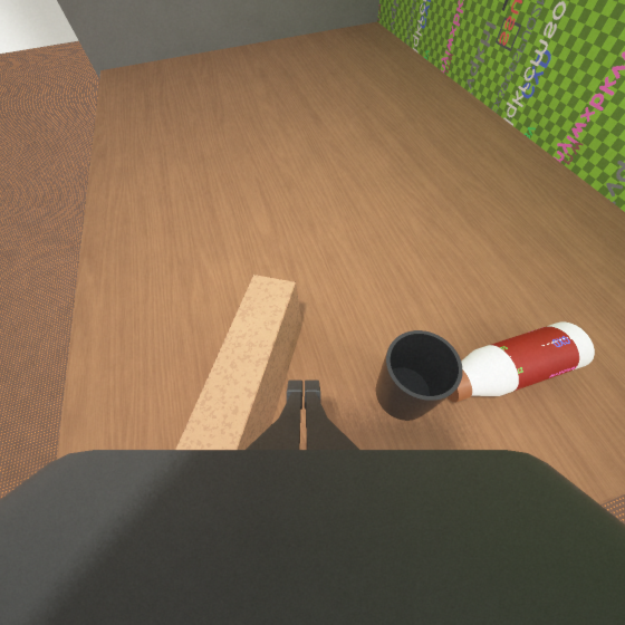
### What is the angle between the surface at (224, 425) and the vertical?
around 90°

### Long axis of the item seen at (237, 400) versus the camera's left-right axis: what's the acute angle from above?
around 76°

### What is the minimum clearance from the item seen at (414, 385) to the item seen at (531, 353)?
around 0.5 centimetres

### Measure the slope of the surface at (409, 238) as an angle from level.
around 0°

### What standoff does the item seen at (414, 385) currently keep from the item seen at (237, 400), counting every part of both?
around 8.5 centimetres

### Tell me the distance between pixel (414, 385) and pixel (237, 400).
around 16.6 centimetres

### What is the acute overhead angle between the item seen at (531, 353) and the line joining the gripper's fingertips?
around 17°

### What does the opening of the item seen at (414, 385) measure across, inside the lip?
around 4.9 centimetres

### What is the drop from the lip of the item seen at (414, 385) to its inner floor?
around 6.8 centimetres

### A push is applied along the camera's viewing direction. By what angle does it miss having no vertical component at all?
around 58°

